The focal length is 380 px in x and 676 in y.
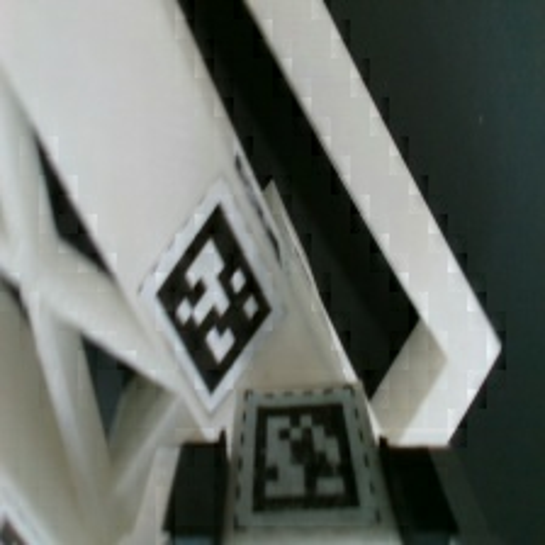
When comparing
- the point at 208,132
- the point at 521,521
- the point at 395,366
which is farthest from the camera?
the point at 521,521

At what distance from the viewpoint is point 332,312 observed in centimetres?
20.1

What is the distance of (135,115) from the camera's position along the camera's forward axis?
0.078m

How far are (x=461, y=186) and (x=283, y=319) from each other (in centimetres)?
14.5

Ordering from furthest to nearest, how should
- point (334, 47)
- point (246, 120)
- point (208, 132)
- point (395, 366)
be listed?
point (395, 366), point (246, 120), point (334, 47), point (208, 132)

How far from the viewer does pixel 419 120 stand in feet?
0.615

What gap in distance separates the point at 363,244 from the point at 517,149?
82mm

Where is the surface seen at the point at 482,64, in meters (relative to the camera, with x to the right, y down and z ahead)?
(0.099, -0.055, 0.185)

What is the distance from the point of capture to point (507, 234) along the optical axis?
0.668ft

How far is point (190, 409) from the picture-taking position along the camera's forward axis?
0.091 m

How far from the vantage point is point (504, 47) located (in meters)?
0.185

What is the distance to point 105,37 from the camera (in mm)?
76

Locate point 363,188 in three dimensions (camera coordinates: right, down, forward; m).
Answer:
(0.037, -0.019, 0.162)

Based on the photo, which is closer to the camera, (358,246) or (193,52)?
(193,52)

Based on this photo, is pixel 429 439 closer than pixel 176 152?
No

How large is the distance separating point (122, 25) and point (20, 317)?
0.068m

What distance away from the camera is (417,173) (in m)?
0.193

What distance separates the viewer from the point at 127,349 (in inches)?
3.75

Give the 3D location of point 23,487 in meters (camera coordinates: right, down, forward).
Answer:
(-0.061, 0.030, 0.092)

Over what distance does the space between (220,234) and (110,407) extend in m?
0.145

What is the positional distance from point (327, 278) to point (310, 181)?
3.0 cm

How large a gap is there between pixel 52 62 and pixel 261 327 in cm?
5.2

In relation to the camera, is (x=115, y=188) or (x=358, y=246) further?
(x=358, y=246)
